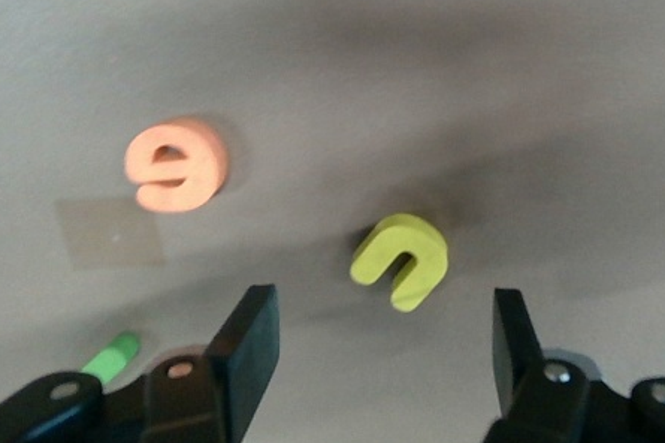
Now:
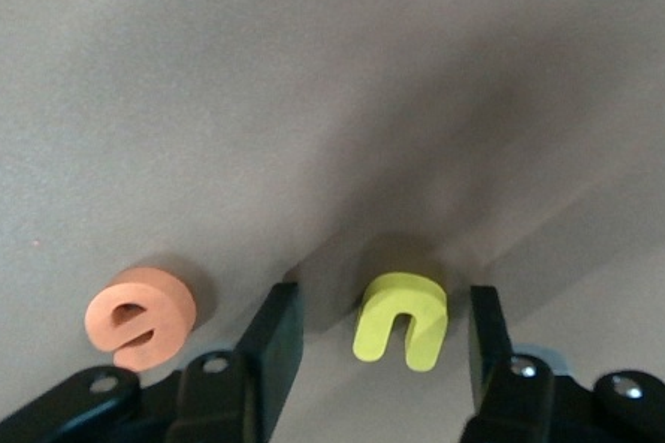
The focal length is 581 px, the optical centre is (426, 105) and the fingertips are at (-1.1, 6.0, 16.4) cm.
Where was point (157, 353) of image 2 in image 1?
[179, 201]
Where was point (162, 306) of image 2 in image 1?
[201, 160]
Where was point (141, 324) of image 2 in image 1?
[176, 169]
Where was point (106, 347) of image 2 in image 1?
[138, 178]
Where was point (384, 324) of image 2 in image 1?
[386, 258]
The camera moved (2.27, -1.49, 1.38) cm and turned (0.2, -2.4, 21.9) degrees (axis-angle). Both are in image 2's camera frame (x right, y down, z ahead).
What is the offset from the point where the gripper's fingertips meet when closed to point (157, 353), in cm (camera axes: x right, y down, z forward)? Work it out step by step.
In image 1: (179, 201)
Lens distortion: small
With the camera's turn undone = (179, 201) rotated by (-0.2, 2.4, -21.9) degrees = (259, 281)
Disparity in x = 259 − 157 = 102 px
Pixels from centre = 259 − 426 = -167 px
Depth = (focal length × move right − pixels from centre × move ahead) / disparity = (581 × 2.27 − (-167) × 1.38) / 102 = (1318.87 − (-230.46)) / 102 = 1549.33 / 102 = 15.2 cm
Right of the camera = (x − centre x) × depth / focal length = (157 − 426) × 15.2 / 581 = -7.0 cm
Down from the camera = (y − centre y) × depth / focal length = (353 − 105) × 15.2 / 581 = 6.5 cm
From the fingertips = (right, down, depth) − fingertips = (-7.0, 6.5, 15.2) − (-1.1, 6.0, 16.4) = (-5.9, 0.5, -1.2) cm
Between the fingers? no
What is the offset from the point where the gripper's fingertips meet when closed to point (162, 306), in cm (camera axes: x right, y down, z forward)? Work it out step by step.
In image 1: (201, 160)
Lens distortion: small
With the camera's turn undone = (201, 160) rotated by (-0.2, 2.4, -21.9) degrees = (264, 236)
Disparity in x = 264 − 162 = 102 px
Pixels from centre = 264 − 426 = -162 px
Depth = (focal length × move right − pixels from centre × move ahead) / disparity = (581 × 2.27 − (-162) × 1.38) / 102 = (1318.87 − (-223.56)) / 102 = 1542.43 / 102 = 15.1 cm
Right of the camera ≈ -7.0 cm
Down from the camera ≈ 5.3 cm
From the fingertips = (right, down, depth) − fingertips = (-7.0, 5.3, 15.1) − (-1.1, 6.0, 16.4) = (-5.9, -0.7, -1.3) cm
Between the fingers? no
